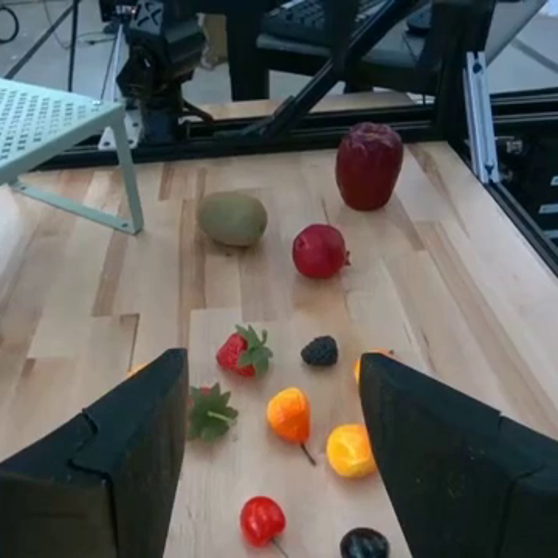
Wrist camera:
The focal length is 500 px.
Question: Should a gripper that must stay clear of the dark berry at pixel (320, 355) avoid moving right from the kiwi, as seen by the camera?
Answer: yes

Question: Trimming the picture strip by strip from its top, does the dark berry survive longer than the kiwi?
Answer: yes

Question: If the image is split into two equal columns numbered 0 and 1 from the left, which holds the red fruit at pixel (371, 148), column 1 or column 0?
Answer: column 1

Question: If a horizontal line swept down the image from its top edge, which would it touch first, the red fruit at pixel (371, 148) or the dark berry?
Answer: the red fruit

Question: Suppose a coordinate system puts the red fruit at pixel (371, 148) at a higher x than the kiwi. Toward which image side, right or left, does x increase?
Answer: right

